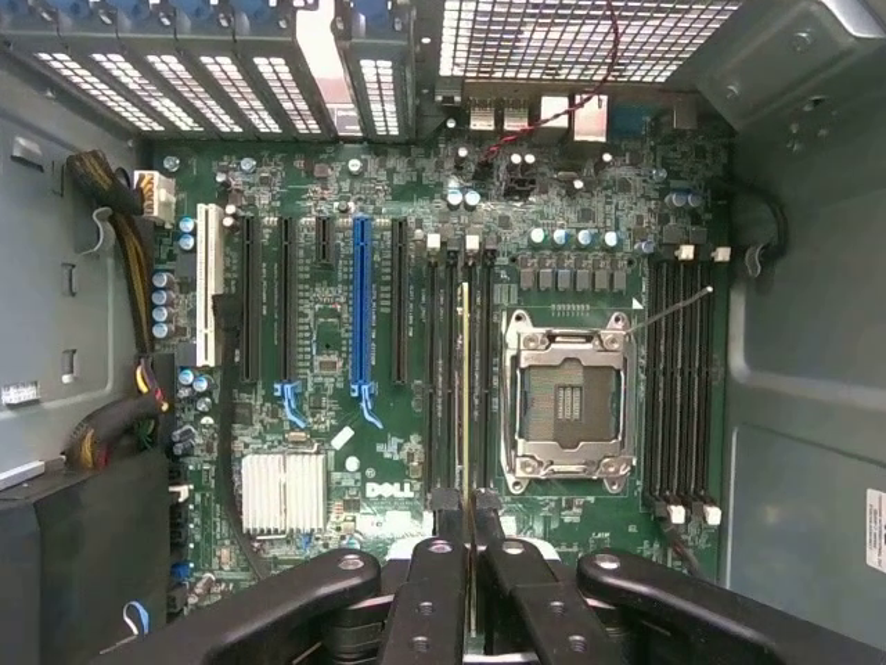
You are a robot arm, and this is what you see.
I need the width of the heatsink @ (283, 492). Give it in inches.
Around 1.8 in
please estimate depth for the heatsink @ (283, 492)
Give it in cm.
Around 29.9 cm
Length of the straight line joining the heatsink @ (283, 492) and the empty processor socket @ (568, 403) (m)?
Around 0.166 m
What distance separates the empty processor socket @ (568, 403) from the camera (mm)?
Around 307 mm
